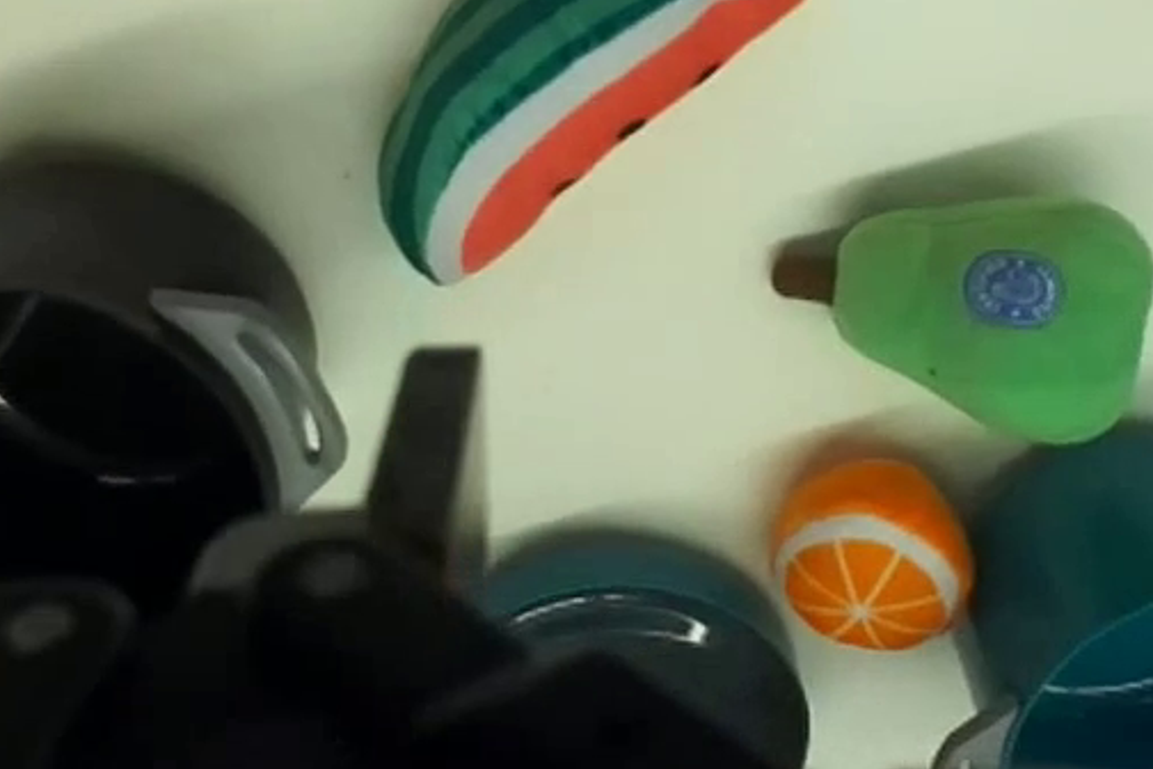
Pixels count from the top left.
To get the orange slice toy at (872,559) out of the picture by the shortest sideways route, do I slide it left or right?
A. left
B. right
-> B
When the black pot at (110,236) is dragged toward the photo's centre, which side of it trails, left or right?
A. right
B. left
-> B
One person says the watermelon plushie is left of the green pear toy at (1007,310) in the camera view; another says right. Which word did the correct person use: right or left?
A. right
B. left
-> B
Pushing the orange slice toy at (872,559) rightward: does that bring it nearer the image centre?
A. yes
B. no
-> B
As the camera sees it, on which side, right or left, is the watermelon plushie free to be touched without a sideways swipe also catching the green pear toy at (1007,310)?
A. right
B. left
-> B
